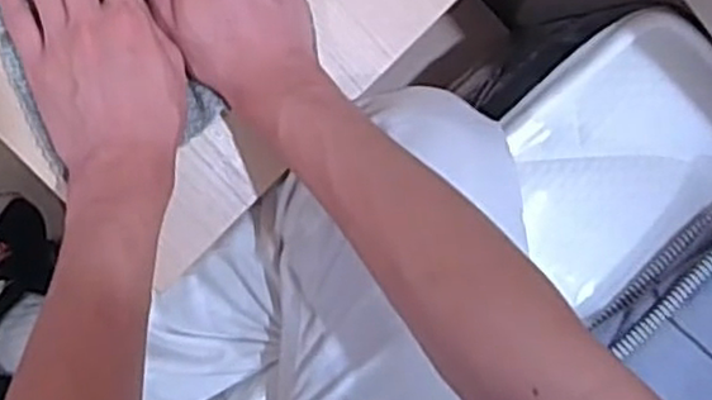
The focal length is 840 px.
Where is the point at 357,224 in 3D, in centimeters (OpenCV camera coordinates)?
(-0.1, 1.2, 42.2)

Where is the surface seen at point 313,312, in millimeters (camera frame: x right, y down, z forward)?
(-28, 68, 523)

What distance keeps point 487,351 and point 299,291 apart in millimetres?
186

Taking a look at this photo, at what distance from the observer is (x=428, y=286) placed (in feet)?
1.264

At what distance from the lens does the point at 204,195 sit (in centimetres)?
53.4

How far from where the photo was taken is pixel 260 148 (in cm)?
53.3

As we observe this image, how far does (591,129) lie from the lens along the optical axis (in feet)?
2.025

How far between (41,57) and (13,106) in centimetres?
4.5

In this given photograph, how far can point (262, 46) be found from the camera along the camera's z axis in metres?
0.485

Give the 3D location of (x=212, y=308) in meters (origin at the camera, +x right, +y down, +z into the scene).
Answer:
(-0.099, 0.073, 0.572)

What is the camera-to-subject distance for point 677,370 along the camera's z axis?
1.929 feet

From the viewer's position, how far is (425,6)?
0.562 metres

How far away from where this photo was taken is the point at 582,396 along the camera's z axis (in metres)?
0.342

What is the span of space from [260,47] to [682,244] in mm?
325

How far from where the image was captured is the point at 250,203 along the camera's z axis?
53.8cm

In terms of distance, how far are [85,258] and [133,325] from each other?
0.142ft
